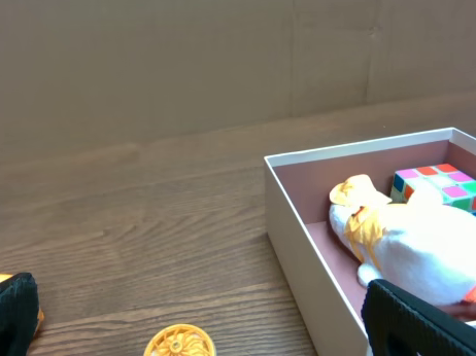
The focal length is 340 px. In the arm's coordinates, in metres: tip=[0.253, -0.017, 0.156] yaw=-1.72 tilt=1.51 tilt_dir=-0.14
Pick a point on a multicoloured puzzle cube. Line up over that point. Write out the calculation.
Multicoloured puzzle cube: at (466, 192)
Going straight down, the gripper lands: below the picture
Offset right in the picture ≈ 0.217 m
Offset up in the picture ≈ 0.173 m
Picture right, in the arm's axes = (cos(yaw), sin(yaw)) = (cos(-1.72), sin(-1.72)) = (-0.149, -0.989)
Picture up, in the arm's axes = (-sin(yaw), cos(yaw)) = (0.989, -0.149)
Move = offset right × picture right + offset up × picture up = 0.217 × (-0.149, -0.989) + 0.173 × (0.989, -0.149) = (0.139, -0.240) m
New position = tip + move = (0.253, -0.017) + (0.139, -0.240) = (0.392, -0.257) m
Length of the move = √(0.139² + (-0.240)²) = 0.277 m
Lined up already (within 0.02 m)? 0.277 ≥ 0.02, so no
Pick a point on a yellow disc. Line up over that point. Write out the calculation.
Yellow disc: at (182, 340)
Going straight down, the gripper lands: below the picture
Offset right in the picture ≈ -0.029 m
Offset up in the picture ≈ 0.082 m
Picture right, in the arm's axes = (cos(yaw), sin(yaw)) = (cos(-1.72), sin(-1.72)) = (-0.149, -0.989)
Picture up, in the arm's axes = (-sin(yaw), cos(yaw)) = (0.989, -0.149)
Move = offset right × picture right + offset up × picture up = -0.029 × (-0.149, -0.989) + 0.082 × (0.989, -0.149) = (0.085, 0.016) m
New position = tip + move = (0.253, -0.017) + (0.085, 0.016) = (0.338, -0.001) m
Length of the move = √(0.085² + 0.016²) = 0.086 m
Lined up already (within 0.02 m)? 0.086 ≥ 0.02, so no
